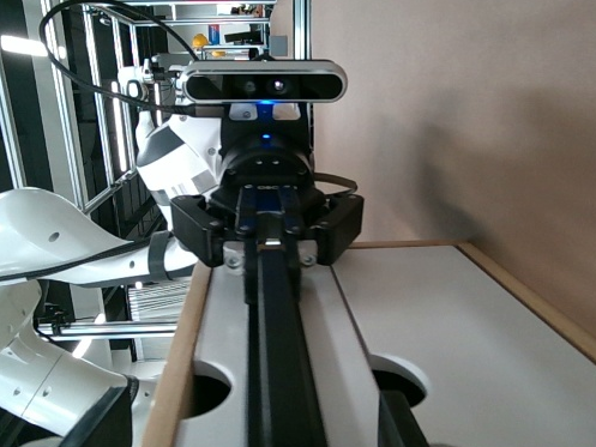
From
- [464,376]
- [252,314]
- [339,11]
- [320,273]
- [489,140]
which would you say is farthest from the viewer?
[339,11]

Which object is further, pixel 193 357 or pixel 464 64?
pixel 464 64

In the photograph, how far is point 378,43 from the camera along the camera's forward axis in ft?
2.006

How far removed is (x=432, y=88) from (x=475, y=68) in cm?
8.8

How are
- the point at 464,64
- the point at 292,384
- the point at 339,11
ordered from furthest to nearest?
1. the point at 339,11
2. the point at 464,64
3. the point at 292,384

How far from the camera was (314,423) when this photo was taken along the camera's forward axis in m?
0.136

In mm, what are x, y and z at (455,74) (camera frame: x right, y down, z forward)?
(128, -121, 383)

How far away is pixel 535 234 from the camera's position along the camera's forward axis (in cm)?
27.8

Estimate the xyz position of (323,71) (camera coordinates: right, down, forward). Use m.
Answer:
(0.017, -0.101, 0.310)

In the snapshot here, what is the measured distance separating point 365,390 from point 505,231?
180 millimetres

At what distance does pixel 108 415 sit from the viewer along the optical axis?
132 mm

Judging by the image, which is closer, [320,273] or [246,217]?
[246,217]

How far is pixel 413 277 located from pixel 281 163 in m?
0.115

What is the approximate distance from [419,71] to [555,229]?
0.258m

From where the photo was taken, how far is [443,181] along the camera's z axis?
41.7 centimetres

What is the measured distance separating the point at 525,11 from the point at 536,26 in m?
0.016

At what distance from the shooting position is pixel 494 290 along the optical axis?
0.920 ft

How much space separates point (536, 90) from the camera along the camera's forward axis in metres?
0.273

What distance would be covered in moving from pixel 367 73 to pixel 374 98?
63 mm

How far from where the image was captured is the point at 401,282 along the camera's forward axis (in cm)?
29.3

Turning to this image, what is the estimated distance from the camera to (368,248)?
34.9 cm

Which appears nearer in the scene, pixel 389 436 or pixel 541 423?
pixel 389 436

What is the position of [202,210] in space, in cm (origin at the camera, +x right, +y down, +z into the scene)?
(-6.3, -0.8, 30.1)
